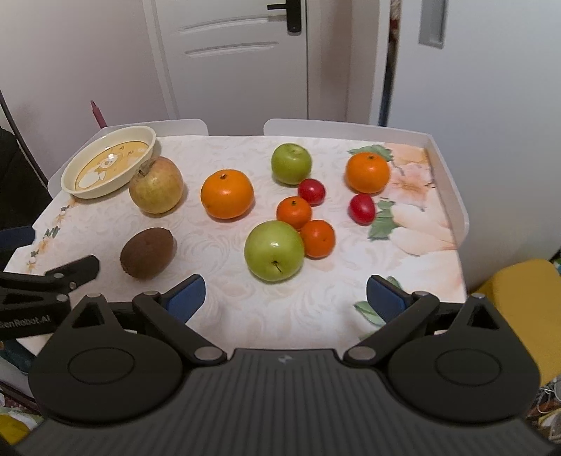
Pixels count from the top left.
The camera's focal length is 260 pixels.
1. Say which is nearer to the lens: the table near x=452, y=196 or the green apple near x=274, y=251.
green apple
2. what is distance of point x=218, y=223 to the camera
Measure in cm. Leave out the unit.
30.0
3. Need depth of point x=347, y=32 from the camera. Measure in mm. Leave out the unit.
923
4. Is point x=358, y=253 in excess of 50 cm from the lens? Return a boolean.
false
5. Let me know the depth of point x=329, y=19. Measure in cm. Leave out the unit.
89.6
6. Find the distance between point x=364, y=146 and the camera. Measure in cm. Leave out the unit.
39.2
